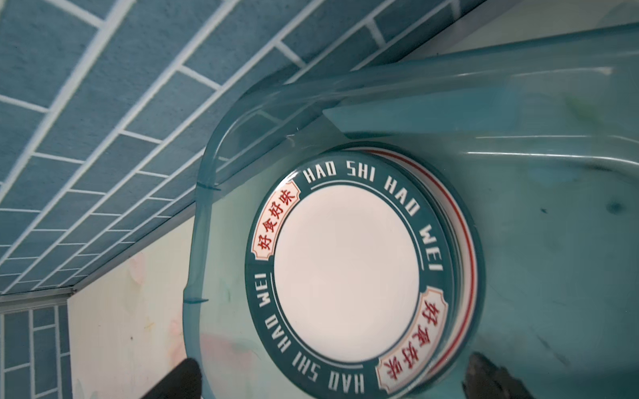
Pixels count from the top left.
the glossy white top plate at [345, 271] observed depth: 221 millimetres
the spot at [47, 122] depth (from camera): 222 millimetres
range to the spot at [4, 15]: 156 millimetres
